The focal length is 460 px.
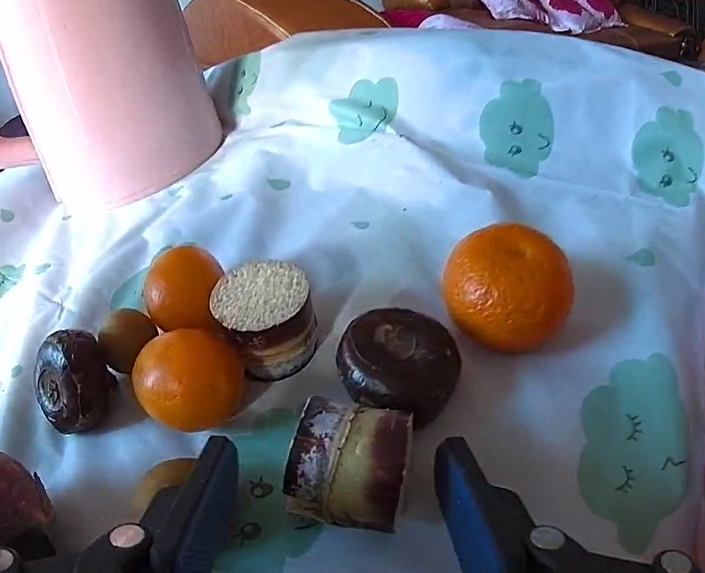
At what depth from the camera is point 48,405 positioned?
0.14m

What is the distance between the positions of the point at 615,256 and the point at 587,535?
4.87 inches

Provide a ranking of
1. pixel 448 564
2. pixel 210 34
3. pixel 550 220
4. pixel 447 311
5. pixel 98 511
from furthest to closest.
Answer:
pixel 210 34 → pixel 550 220 → pixel 447 311 → pixel 98 511 → pixel 448 564

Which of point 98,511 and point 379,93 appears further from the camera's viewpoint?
point 379,93

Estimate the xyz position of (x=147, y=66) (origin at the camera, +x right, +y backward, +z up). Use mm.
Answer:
(-127, -247, 142)

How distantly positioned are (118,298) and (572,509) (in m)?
0.21

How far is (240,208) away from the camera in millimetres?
237

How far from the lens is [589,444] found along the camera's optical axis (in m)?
0.12

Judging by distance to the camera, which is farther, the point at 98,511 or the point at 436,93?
the point at 436,93

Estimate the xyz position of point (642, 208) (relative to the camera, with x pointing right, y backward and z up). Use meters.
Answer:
(0.149, -0.202, 0.043)

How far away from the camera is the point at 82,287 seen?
0.21m

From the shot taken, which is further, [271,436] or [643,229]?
[643,229]

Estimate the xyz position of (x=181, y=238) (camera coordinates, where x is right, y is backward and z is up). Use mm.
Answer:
(-89, -228, 26)

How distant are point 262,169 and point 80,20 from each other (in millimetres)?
150

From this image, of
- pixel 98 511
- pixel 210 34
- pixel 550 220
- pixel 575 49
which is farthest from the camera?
pixel 210 34

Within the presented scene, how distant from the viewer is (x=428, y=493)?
121 millimetres

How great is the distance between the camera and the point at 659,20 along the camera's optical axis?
231.7cm

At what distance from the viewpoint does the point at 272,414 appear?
14.9 centimetres

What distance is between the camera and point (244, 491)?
127 millimetres

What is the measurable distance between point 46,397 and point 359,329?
4.83 inches

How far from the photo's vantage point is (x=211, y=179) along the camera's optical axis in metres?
0.27

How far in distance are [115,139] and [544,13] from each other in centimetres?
237.9

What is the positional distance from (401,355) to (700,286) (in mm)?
145
